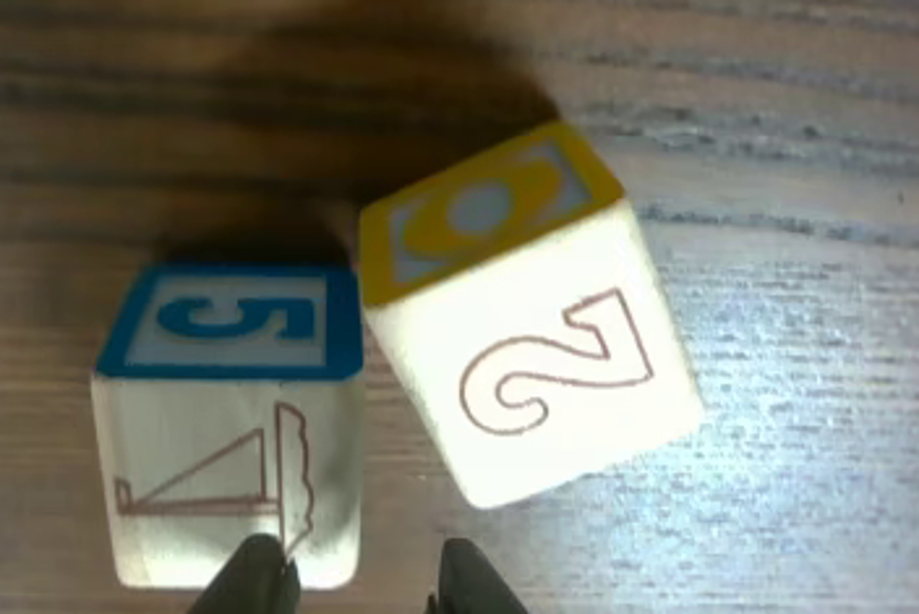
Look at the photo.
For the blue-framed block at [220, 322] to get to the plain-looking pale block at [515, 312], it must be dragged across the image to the right.
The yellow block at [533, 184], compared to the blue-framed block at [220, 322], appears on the right side in the image.
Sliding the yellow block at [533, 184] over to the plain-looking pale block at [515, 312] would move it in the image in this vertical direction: down.
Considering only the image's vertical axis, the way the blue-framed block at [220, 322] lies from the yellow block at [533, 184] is down.
